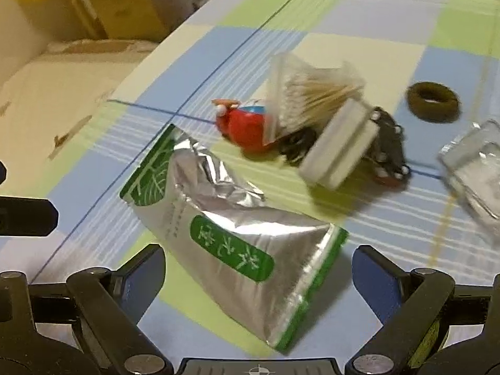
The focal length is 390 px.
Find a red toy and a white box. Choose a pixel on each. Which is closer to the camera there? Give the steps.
Red toy: at (247, 125), depth ≈ 31.9 cm
White box: at (341, 143), depth ≈ 24.7 cm
Compare the depths: 24.7 < 31.9
Closer: white box
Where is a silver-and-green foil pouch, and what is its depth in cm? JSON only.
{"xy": [239, 236], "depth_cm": 23.8}
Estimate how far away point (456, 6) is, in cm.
42.7
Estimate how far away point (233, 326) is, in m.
0.237
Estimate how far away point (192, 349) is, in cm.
23.2
